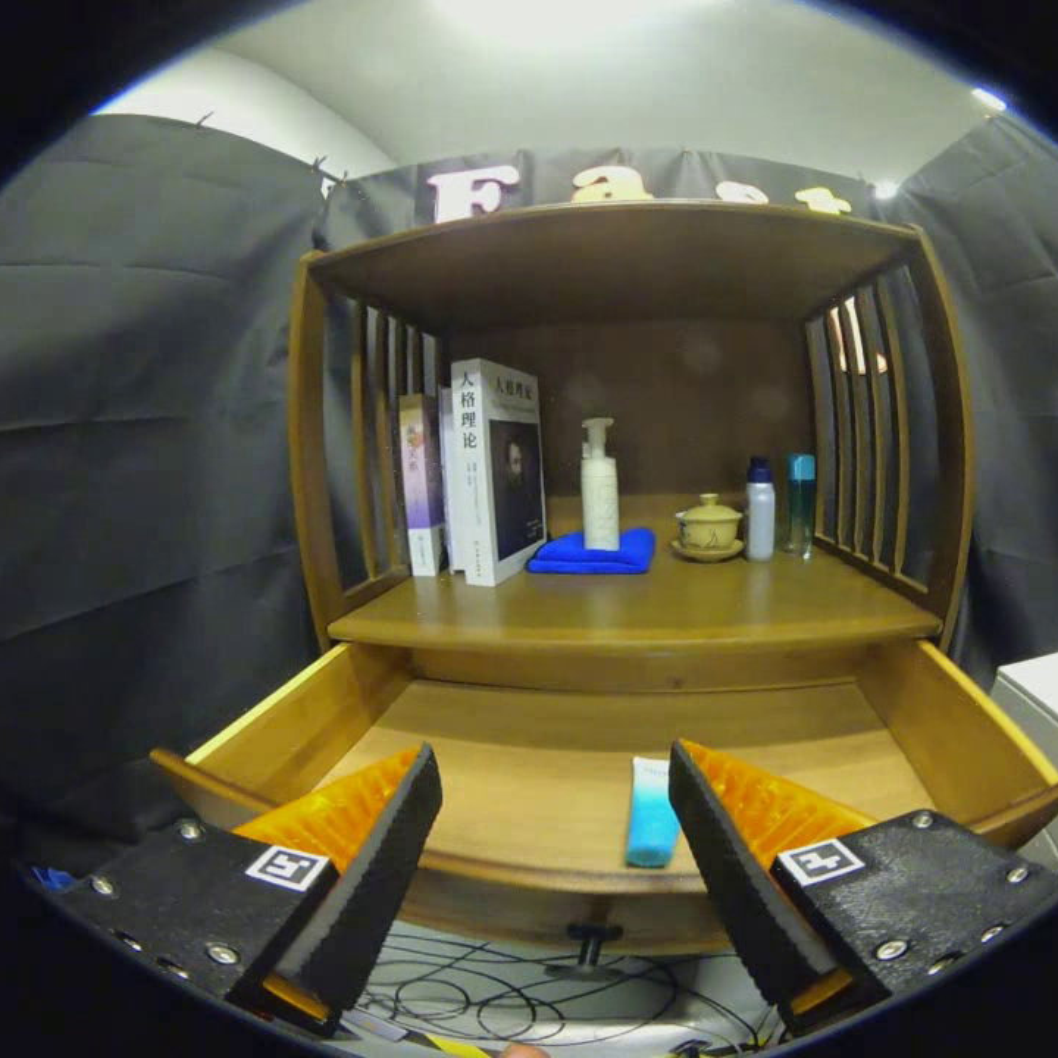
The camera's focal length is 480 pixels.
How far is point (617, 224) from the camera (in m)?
0.299
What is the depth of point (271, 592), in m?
0.931
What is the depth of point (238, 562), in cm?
86.6
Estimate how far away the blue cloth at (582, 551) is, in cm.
55.0
